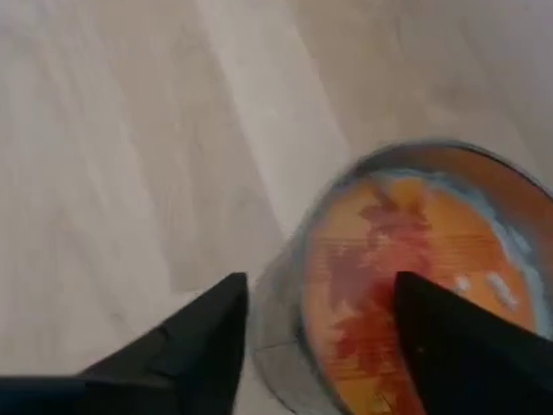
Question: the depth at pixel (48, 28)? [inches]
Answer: 8.1 in

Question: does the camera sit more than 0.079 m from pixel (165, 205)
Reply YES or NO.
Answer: YES

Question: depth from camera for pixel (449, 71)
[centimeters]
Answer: 24.0 cm

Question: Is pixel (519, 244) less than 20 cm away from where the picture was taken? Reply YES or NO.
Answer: YES

